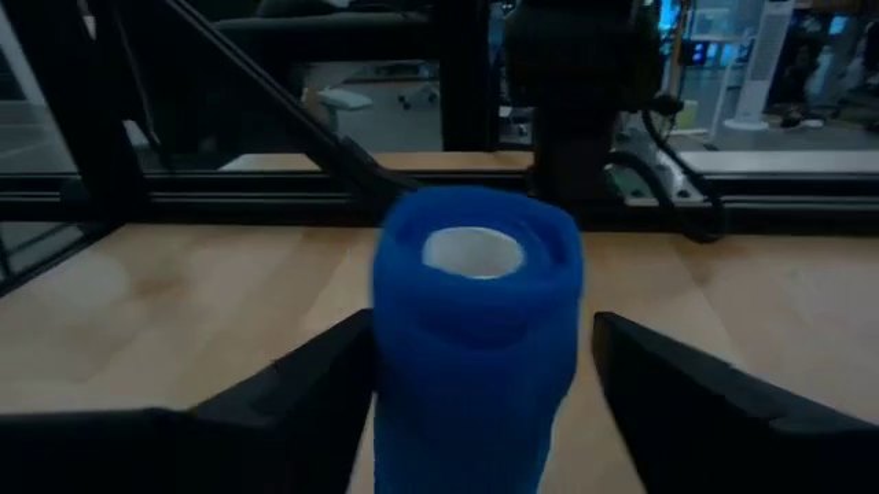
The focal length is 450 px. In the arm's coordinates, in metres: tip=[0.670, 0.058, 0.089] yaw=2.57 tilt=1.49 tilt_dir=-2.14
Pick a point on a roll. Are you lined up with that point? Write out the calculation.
Roll: at (480, 349)
Going straight down, the gripper lands at: (486, 324)
Offset right in the picture: about -0.003 m
Offset up in the picture: about -0.025 m
Picture right, in the arm's axes = (cos(yaw), sin(yaw)) = (cos(2.57), sin(2.57)) = (-0.841, 0.541)
Picture up, in the arm's axes = (-sin(yaw), cos(yaw)) = (-0.541, -0.841)
Move = offset right * picture right + offset up * picture up = -0.003 * (-0.841, 0.541) + (-0.025) * (-0.541, -0.841) = (0.016, 0.019) m
Goal = tip + move = (0.670, 0.058) + (0.016, 0.019) = (0.686, 0.077) m
Distance to move = sqrt(0.016^2 + 0.019^2) = 0.025 m
Lined up (within 0.02 m)? 0.025 >= 0.02, so no
